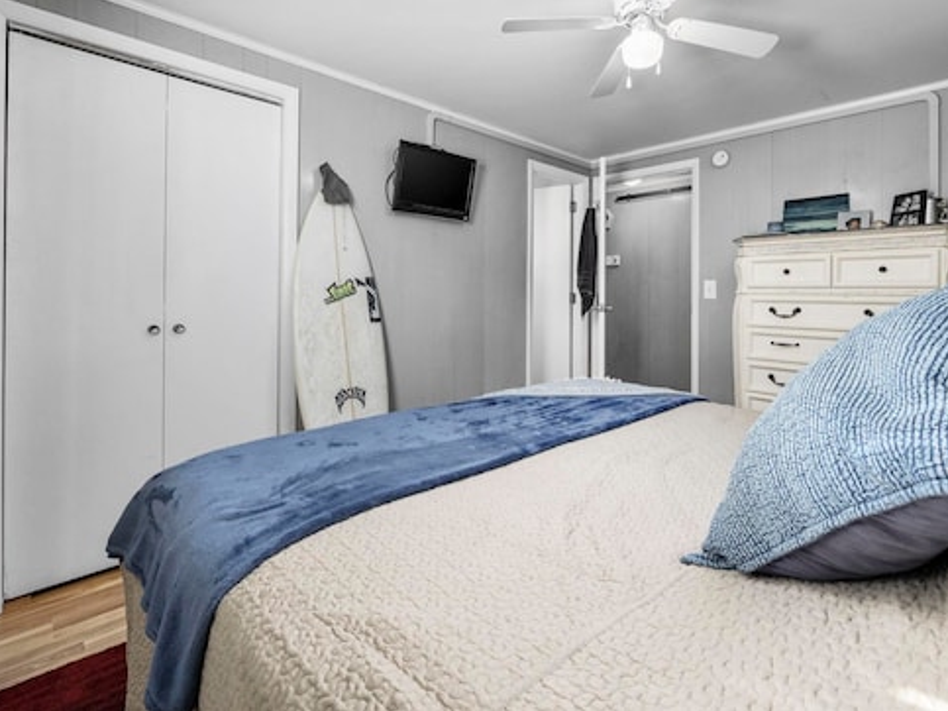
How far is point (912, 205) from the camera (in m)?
2.94
